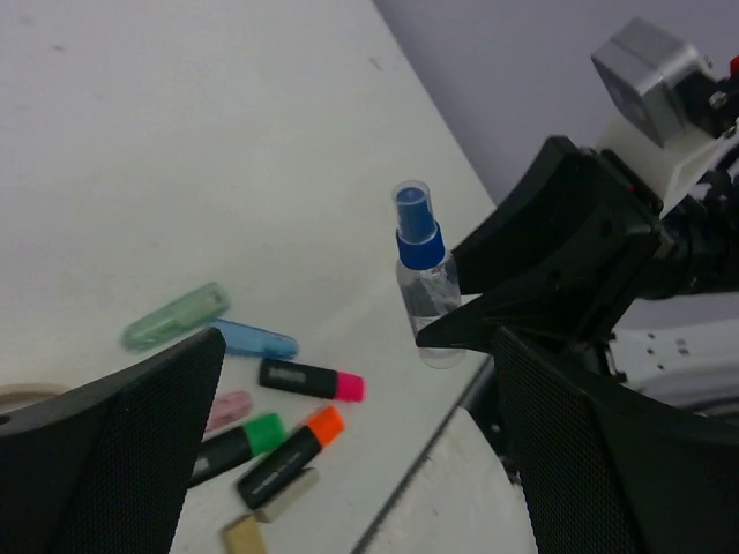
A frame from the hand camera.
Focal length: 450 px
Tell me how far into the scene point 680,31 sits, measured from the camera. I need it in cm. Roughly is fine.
Approximately 58 cm
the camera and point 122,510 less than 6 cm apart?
No
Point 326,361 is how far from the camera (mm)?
Approximately 434 mm
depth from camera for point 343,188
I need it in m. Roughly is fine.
Approximately 0.54 m
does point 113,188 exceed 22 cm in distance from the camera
Yes
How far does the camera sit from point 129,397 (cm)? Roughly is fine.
Approximately 9 cm
